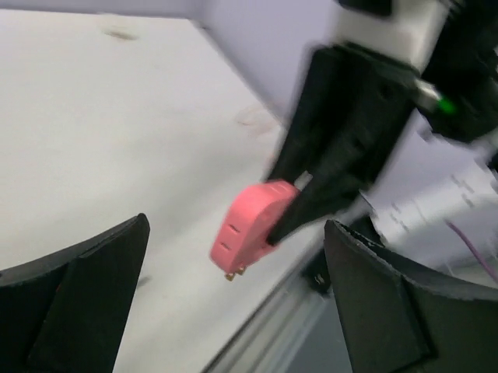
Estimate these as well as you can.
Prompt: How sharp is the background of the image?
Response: The background is heavily blurred.

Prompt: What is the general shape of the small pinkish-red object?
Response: Blocky, with rounded edges

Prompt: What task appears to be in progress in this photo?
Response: A black robotic gripper appears to be holding or handling a small pinkish-red object above a pale surface.

